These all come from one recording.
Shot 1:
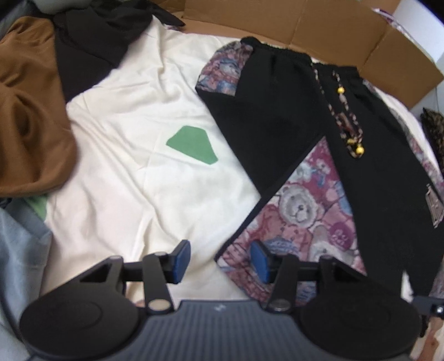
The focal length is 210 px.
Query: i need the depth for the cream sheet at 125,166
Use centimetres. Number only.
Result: 18.6
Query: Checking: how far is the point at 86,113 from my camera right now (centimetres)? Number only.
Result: 19.7
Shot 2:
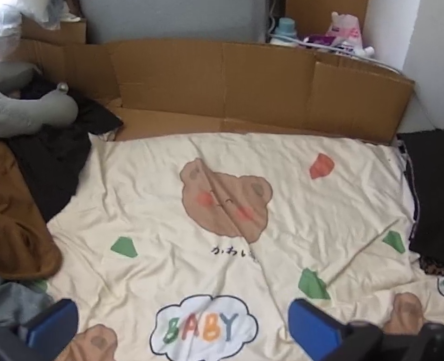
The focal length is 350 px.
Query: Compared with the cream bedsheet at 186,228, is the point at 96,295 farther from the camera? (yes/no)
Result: no
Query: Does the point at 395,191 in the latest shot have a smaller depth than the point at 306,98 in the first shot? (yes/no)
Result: no
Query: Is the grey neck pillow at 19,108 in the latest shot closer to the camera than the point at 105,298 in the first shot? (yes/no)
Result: no
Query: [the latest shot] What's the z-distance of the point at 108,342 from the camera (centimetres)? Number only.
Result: 52.8
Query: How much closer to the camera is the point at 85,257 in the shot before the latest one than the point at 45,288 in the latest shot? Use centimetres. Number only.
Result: 43.3
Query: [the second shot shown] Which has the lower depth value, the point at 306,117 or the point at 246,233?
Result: point at 246,233
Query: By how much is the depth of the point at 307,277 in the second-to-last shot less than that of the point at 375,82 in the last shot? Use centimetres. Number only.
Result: 60.4
